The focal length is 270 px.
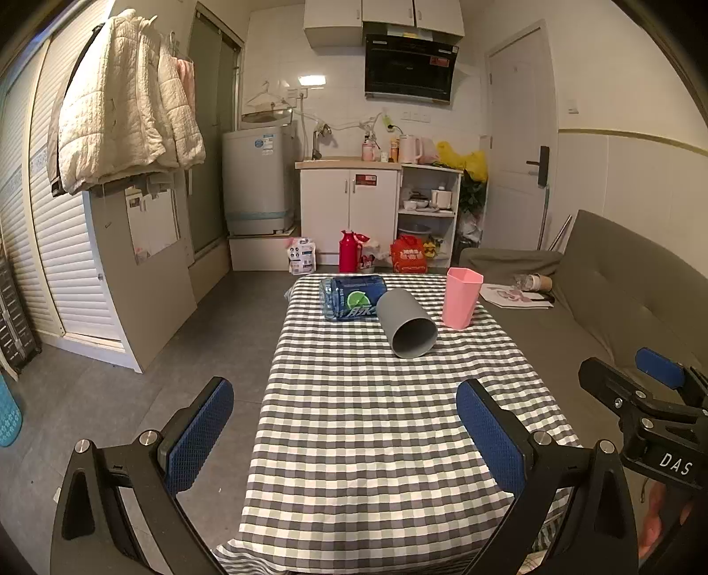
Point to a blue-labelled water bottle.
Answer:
(351, 297)

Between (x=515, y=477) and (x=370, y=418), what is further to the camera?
(x=370, y=418)

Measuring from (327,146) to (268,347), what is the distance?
1734mm

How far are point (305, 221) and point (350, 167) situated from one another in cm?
51.6

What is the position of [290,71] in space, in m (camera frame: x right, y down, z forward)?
(-0.465, -1.994, 1.687)

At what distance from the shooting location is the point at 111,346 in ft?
3.042

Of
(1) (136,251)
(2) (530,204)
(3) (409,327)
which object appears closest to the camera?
(3) (409,327)

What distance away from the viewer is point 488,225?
6.512ft

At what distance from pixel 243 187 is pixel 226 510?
1866 millimetres

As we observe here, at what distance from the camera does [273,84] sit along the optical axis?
5.706 ft

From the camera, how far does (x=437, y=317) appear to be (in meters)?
0.486

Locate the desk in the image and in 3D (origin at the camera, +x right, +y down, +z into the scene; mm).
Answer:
(354, 442), at (11, 149, 263)

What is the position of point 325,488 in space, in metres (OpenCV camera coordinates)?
(-0.017, 0.176, 0.214)

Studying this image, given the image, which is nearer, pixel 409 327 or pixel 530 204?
pixel 409 327

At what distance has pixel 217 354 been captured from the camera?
3.759 feet

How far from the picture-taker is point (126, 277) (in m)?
0.867

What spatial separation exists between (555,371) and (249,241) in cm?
196.4

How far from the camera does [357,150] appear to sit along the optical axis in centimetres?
202.6

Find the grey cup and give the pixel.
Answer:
[407,323]

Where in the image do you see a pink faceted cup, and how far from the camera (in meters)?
(460, 299), 0.422 meters

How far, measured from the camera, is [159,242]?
3.586 feet
